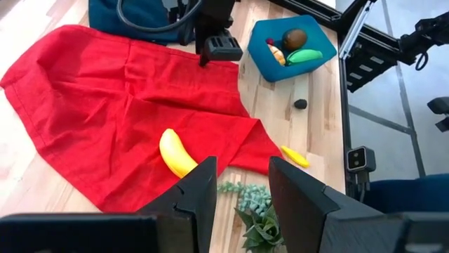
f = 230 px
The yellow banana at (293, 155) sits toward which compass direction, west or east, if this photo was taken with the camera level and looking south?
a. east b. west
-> b
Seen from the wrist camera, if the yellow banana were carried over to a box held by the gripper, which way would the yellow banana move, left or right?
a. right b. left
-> b
